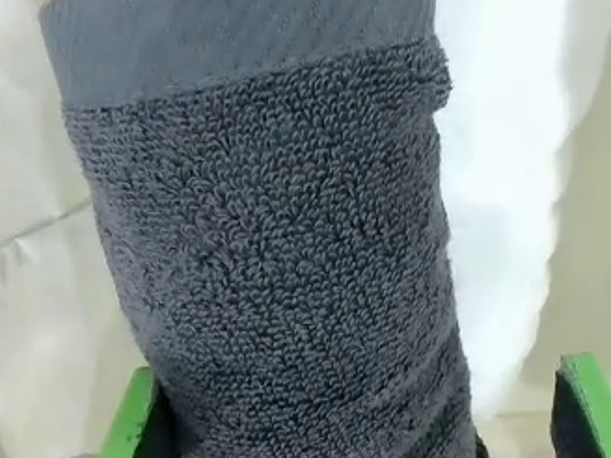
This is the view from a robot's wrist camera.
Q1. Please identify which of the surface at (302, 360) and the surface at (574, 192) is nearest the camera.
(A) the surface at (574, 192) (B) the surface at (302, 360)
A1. (B)

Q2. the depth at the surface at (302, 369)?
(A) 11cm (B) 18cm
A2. (A)

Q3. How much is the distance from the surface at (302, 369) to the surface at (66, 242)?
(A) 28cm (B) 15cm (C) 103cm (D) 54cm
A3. (B)

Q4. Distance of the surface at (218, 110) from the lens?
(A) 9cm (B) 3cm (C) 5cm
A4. (A)

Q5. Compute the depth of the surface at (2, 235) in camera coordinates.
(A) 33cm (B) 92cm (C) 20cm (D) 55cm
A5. (C)

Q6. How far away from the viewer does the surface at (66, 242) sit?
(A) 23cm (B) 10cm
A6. (A)

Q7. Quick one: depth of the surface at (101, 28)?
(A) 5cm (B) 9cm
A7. (B)

